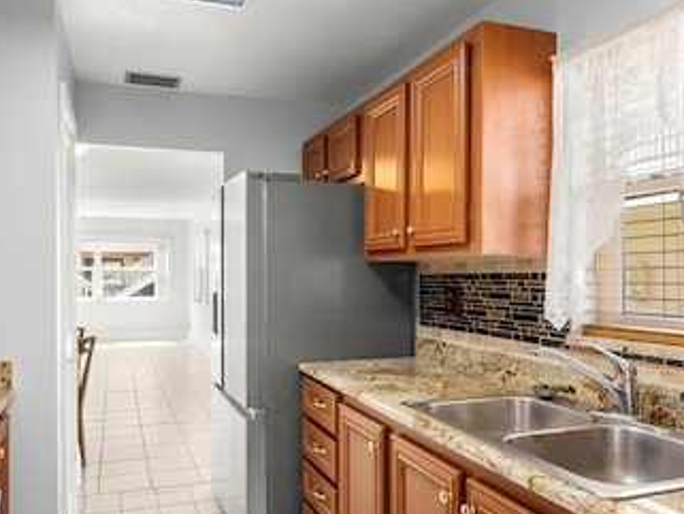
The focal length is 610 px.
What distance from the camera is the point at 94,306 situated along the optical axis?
35.4 feet

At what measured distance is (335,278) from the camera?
2883mm

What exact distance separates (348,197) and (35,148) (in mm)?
1368

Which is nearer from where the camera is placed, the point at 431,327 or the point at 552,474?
the point at 552,474

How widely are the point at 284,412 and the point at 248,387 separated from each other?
0.68 feet

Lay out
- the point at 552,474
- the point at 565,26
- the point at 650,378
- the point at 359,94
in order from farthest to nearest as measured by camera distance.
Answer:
the point at 359,94, the point at 565,26, the point at 650,378, the point at 552,474

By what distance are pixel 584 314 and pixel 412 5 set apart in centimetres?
149

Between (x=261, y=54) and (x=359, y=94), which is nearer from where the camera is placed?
(x=261, y=54)

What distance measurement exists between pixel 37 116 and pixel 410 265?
180 centimetres

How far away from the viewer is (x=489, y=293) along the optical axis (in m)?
2.59

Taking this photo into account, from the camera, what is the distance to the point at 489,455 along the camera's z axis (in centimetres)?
145

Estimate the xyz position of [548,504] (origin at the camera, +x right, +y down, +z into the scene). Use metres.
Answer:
(0.44, 0.53, 1.30)

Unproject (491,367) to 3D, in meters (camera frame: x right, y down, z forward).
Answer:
(0.60, 0.46, 2.51)

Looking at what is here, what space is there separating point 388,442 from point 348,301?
100cm

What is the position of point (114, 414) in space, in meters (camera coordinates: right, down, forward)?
(-2.11, 1.46, 5.46)

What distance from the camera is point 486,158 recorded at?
213 centimetres

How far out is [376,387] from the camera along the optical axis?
2.25 metres

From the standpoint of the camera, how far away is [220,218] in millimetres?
3155

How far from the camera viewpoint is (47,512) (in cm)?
228

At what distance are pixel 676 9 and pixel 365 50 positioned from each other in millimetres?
1654

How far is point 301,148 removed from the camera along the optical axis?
3917 millimetres

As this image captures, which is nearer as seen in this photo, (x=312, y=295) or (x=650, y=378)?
(x=650, y=378)

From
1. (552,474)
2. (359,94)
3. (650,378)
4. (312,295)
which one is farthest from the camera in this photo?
(359,94)
